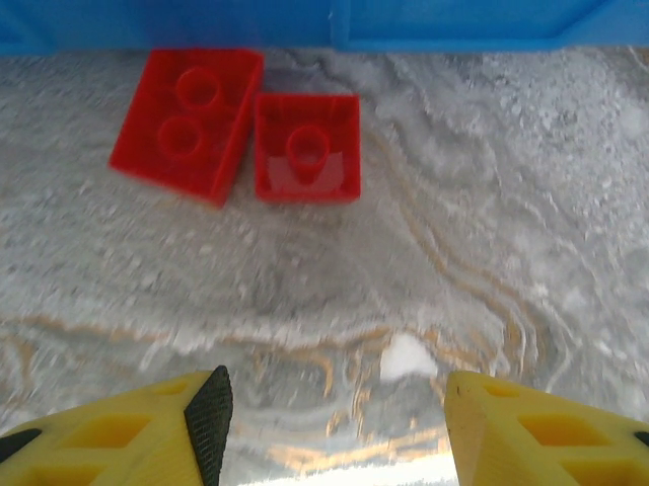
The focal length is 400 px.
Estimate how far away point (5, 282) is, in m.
0.135
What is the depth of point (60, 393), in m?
0.137
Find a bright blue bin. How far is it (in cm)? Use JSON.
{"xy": [34, 25], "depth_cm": 10.3}
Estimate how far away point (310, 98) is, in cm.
12.0
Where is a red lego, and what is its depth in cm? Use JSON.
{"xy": [188, 126], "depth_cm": 11.9}
